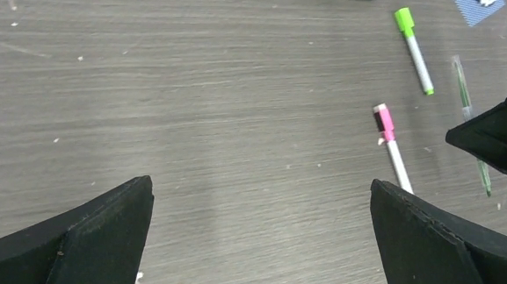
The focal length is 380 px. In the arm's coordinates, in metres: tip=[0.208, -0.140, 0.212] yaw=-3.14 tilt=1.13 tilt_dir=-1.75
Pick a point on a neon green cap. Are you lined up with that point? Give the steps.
Neon green cap: at (402, 15)
Where the gripper would land, going straight down: (179, 210)
Gap right in the image ≈ 0.242 m
Gap up in the image ≈ 0.230 m
Image right, in the arm's axes = (cos(yaw), sin(yaw)) = (cos(-3.14), sin(-3.14)) = (-1.000, -0.002)
Image up, in the arm's axes = (-sin(yaw), cos(yaw)) = (0.002, -1.000)
Move = gap right * image right + gap up * image up = 0.242 * (-1.000, -0.002) + 0.230 * (0.002, -1.000) = (-0.242, -0.230) m
Goal = tip + move = (0.208, -0.140) + (-0.242, -0.230) = (-0.034, -0.370) m
Distance to move = sqrt((-0.242)^2 + (-0.230)^2) = 0.334 m
Lined up (within 0.02 m)? 0.334 >= 0.02, so no
